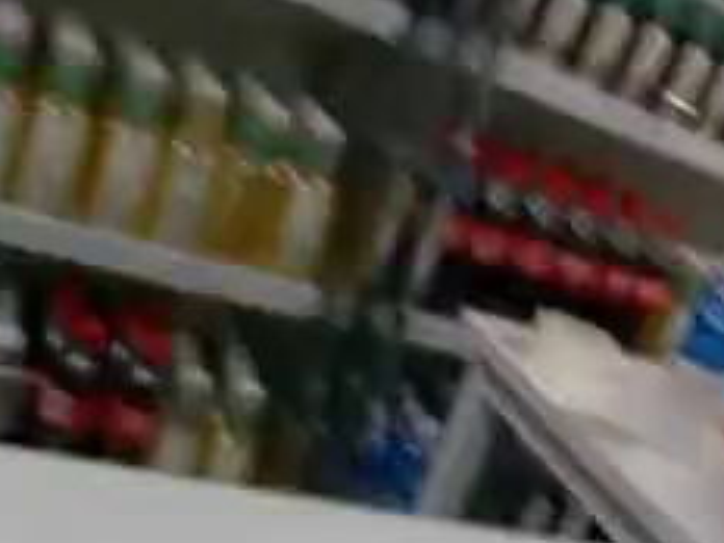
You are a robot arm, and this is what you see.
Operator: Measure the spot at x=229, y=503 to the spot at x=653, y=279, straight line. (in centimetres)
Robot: 108.9 cm.
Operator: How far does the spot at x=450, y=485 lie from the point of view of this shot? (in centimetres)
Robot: 126.2 cm.
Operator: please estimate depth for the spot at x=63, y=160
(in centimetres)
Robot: 122.6 cm.
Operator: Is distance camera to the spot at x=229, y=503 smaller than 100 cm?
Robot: Yep.
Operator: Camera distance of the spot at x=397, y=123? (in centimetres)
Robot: 126.3 cm.
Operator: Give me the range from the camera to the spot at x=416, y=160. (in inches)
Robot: 48.2 in.
